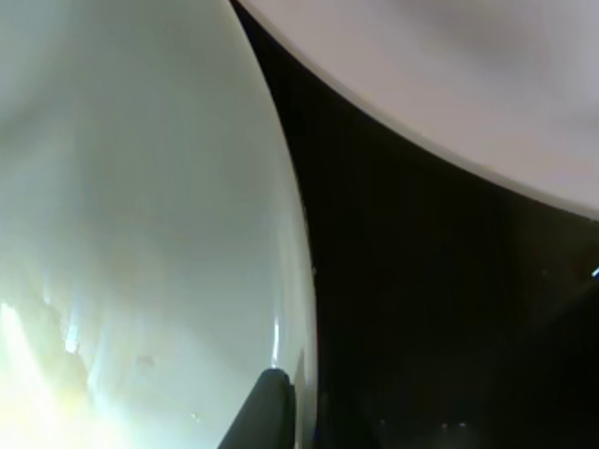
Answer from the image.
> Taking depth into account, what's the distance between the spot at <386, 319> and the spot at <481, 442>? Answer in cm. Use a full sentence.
The distance separating the spot at <386, 319> and the spot at <481, 442> is roughly 2.4 centimetres.
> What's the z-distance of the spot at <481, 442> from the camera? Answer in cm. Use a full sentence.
Relative to the camera, the spot at <481, 442> sits at a depth of 9.6 centimetres.
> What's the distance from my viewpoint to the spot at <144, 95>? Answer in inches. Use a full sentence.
The depth of the spot at <144, 95> is 4.2 inches.
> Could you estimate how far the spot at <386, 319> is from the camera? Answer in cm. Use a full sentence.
From the lens, the spot at <386, 319> is about 9.9 centimetres away.
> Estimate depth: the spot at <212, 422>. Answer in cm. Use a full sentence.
The spot at <212, 422> lies at roughly 11.2 centimetres from the camera.
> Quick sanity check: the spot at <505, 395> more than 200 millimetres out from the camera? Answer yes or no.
no
